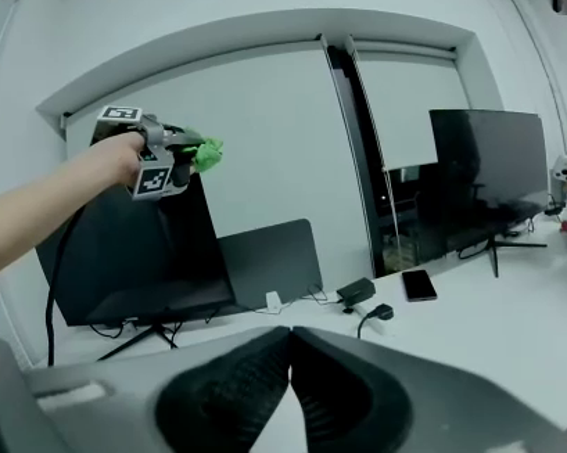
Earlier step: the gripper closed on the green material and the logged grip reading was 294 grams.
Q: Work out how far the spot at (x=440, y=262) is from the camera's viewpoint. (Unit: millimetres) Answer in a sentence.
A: The distance between the lens and the spot at (x=440, y=262) is 606mm.
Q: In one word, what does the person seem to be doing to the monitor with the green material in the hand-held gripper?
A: Wiping
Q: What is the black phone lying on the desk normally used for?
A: It is normally used for making calls, sending messages and using apps.
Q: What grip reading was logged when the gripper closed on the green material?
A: The logged grip reading was 294 grams.
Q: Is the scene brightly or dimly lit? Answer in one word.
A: Brightly
